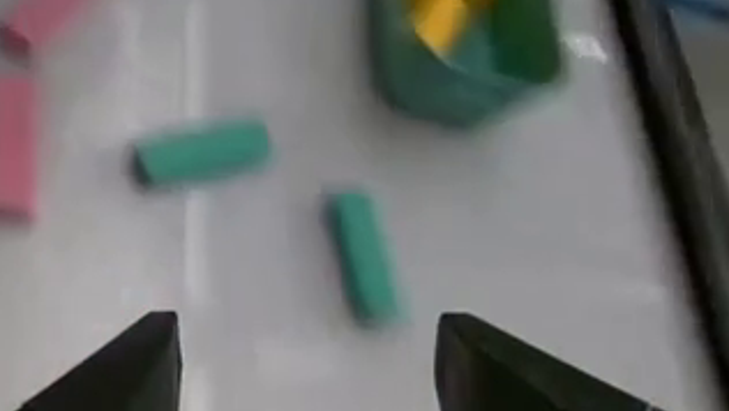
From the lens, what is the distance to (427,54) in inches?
17.57

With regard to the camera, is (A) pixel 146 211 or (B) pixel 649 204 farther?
(B) pixel 649 204

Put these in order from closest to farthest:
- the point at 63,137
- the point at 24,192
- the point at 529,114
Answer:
1. the point at 24,192
2. the point at 63,137
3. the point at 529,114

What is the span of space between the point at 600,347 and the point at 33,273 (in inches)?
13.27

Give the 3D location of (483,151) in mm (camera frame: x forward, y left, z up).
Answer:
(510, -74, 35)

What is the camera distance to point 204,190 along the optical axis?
1.307ft

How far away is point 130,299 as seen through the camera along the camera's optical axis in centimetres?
35.3

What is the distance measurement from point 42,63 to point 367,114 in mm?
199

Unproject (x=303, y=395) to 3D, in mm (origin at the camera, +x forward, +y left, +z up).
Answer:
(375, 32, -96)

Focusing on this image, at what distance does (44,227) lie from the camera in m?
0.346

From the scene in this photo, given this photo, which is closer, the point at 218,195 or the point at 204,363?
the point at 204,363

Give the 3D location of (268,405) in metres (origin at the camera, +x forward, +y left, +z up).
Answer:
(0.364, 0.048, -0.098)

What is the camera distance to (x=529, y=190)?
51.3 centimetres

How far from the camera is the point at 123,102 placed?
0.398 meters

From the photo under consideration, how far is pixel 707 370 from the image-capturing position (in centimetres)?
51.6

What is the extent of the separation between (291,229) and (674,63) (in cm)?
38.0

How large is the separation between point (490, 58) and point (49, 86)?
1.000 ft

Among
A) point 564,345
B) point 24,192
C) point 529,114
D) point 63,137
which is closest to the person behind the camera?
point 24,192

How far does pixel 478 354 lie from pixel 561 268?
1.375ft

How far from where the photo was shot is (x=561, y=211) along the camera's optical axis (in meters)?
0.519

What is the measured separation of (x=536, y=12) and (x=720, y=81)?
2.047 m

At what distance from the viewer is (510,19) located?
544mm

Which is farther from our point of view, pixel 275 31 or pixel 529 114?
pixel 529 114
